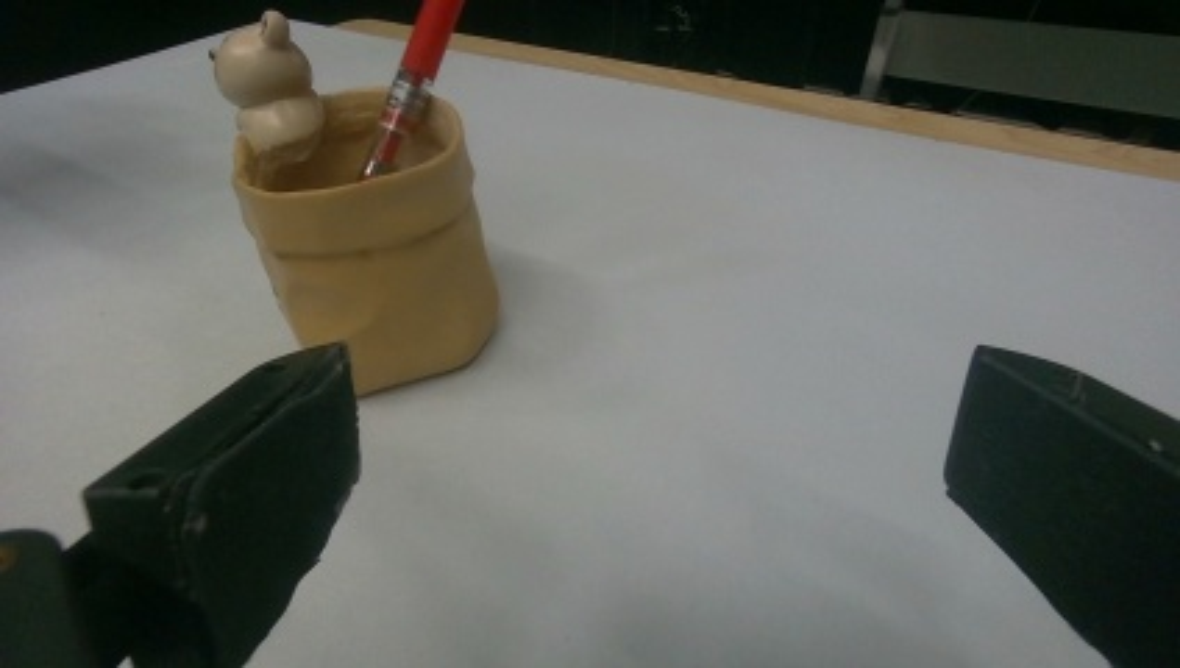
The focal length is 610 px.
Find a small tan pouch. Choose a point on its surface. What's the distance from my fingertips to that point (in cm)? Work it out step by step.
Where the fingertips would meet: at (636, 369), depth ~ 11.2 cm
Small tan pouch: at (371, 246), depth ~ 16.5 cm
Ahead = object depth - fingertip depth = 16.5 - 11.2 = 5.3 cm
Right of the fingertips ~ -6.8 cm
Down from the fingertips ~ -3.0 cm
Straight-line distance = sqrt(ahead**2 + right**2 + down**2) = sqrt(5.3**2 + (-6.8)**2 + (-3.0)**2) = 9.1 cm
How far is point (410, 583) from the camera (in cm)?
15.5
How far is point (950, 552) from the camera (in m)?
0.157
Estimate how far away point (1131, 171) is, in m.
0.352
